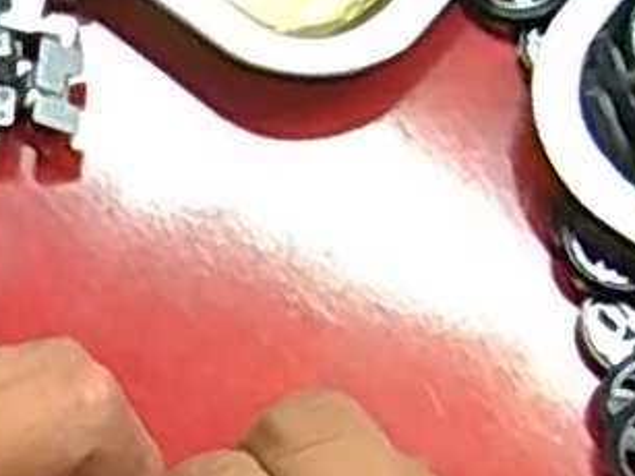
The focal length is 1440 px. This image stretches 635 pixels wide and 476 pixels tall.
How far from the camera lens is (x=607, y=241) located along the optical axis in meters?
0.37

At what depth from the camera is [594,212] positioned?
14.32 inches

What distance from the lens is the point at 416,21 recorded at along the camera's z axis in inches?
14.78

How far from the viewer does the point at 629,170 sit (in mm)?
365

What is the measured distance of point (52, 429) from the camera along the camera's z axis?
27.3cm

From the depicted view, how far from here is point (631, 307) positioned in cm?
36.5
